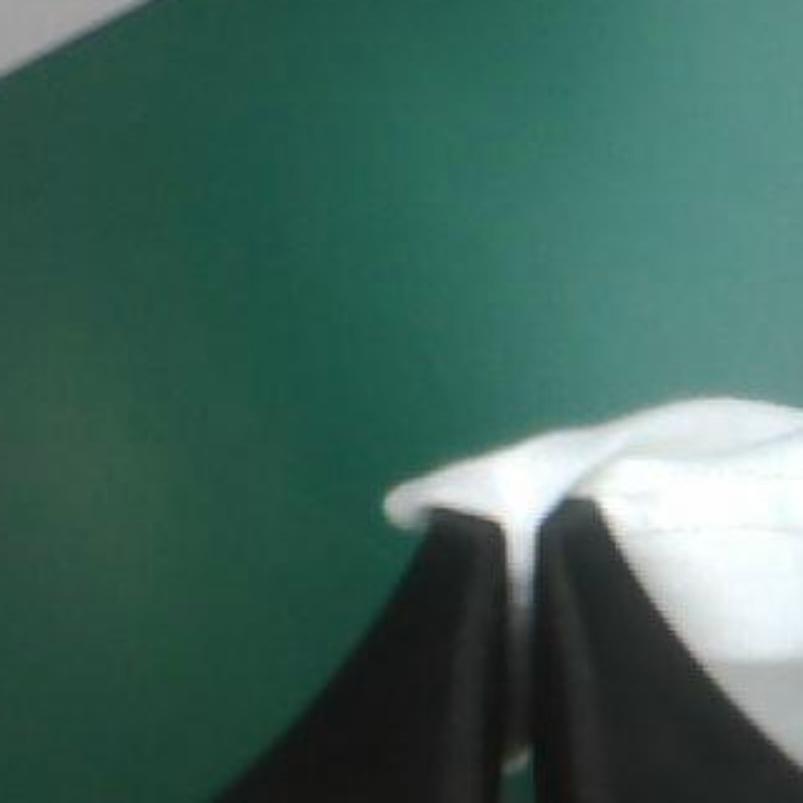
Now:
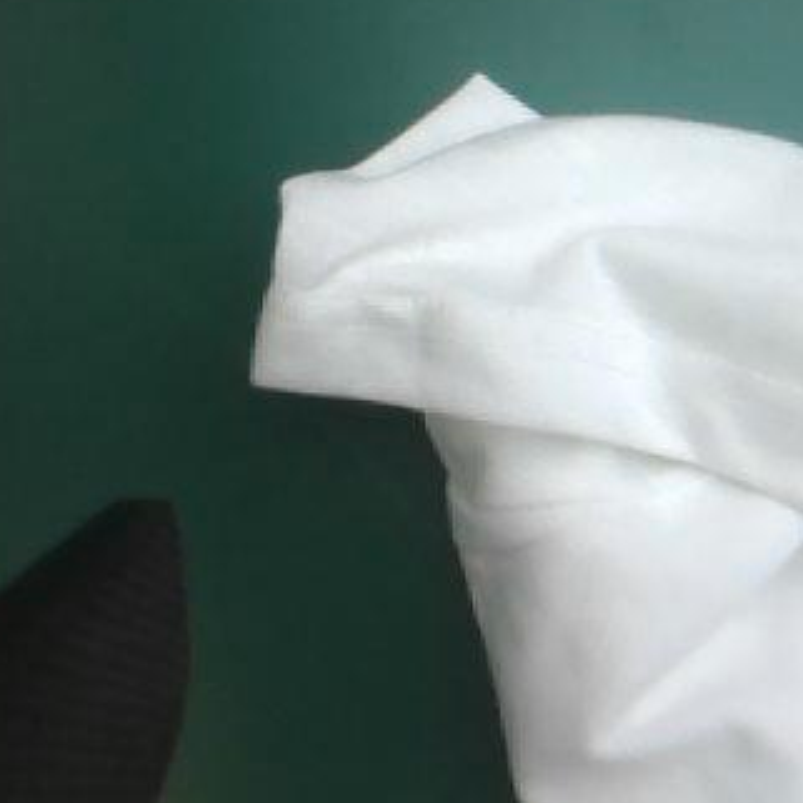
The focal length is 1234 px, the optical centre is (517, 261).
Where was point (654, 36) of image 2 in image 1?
[509, 252]
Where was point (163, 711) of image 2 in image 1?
on the gripper
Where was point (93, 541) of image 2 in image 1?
on the gripper
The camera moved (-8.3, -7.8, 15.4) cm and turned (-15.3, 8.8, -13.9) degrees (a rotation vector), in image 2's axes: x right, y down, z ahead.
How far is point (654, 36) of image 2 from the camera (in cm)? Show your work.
In image 1: (509, 252)
Lens distortion: small
With the camera's turn undone = (509, 252) rotated by (15.3, -8.8, 13.9) degrees = (358, -112)
Disparity in x = 358 − 654 = -296 px
Pixels from centre = 358 − 517 = -159 px
Depth = (focal length × move right − pixels from centre × move ahead) / disparity = (1234 × (-8.3) − (-159) × 15.4) / (-296) = (-10242.2 − (-2448.6)) / (-296) = -7793.6 / (-296) = 26.3 cm
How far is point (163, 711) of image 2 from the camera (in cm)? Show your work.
In image 1: it moves with the camera, so can't triangulate
Depth ≈ 11.3 cm
